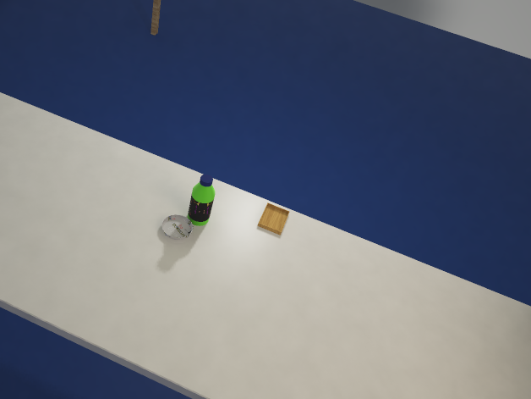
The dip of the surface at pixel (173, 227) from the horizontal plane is 0°.
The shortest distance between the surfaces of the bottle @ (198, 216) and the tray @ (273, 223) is 127 millimeters.
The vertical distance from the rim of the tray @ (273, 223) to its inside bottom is 10 millimeters.
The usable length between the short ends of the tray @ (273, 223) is 83 millimeters.
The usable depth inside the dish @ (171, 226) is 12 millimeters.
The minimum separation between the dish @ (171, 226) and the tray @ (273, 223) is 174 millimeters.
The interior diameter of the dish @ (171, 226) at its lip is 74 millimeters.
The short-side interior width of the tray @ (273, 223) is 61 millimeters.
